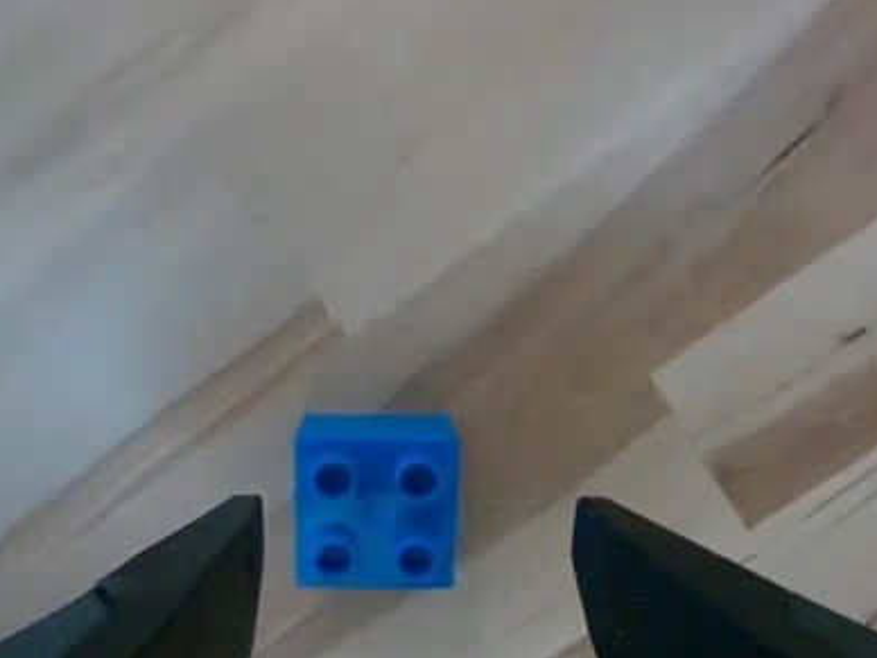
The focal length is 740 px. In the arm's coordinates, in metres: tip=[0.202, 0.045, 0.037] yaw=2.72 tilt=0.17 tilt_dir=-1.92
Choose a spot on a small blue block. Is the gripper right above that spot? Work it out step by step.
Small blue block: pixel (376, 460)
Spot straight below the gripper: (420, 481)
Offset right in the picture ≈ -0.008 m
Offset up in the picture ≈ 0.003 m
Picture right, in the arm's axes = (cos(yaw), sin(yaw)) = (cos(2.72), sin(2.72)) = (-0.912, 0.409)
Picture up, in the arm's axes = (-sin(yaw), cos(yaw)) = (-0.409, -0.912)
Move = offset right × picture right + offset up × picture up = -0.008 × (-0.912, 0.409) + 0.003 × (-0.409, -0.912) = (0.006, -0.006) m
New position = tip + move = (0.202, 0.045) + (0.006, -0.006) = (0.208, 0.039) m
Distance to move = √(0.006² + (-0.006)²) = 0.008 m
Lined up (within 0.02 m)? 0.008 < 0.02, so yes
